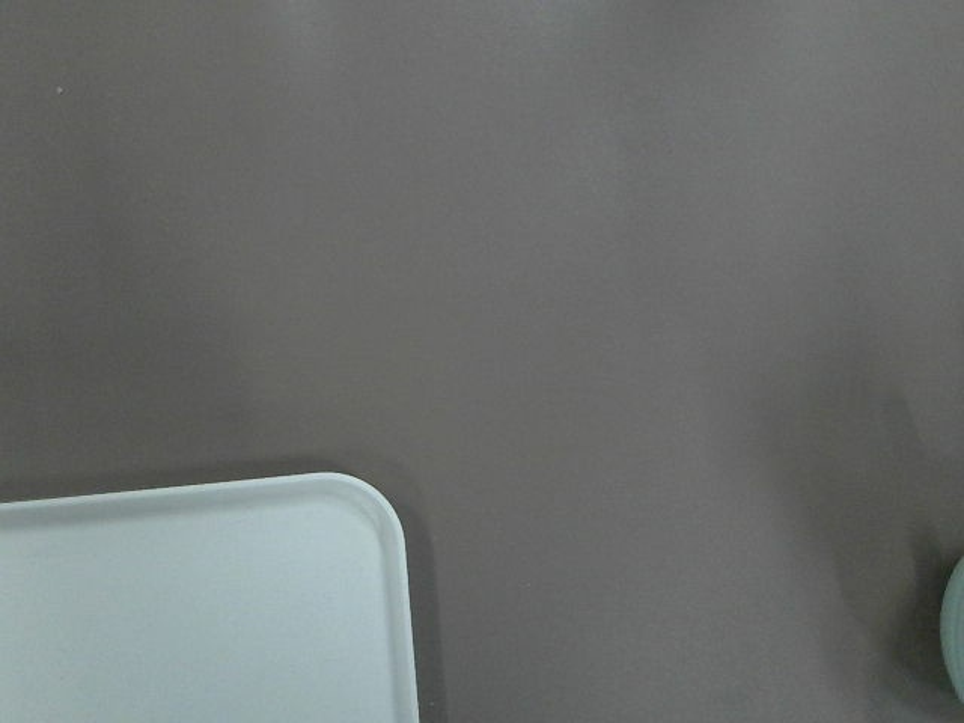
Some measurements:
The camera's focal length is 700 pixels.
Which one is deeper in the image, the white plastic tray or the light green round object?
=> light green round object
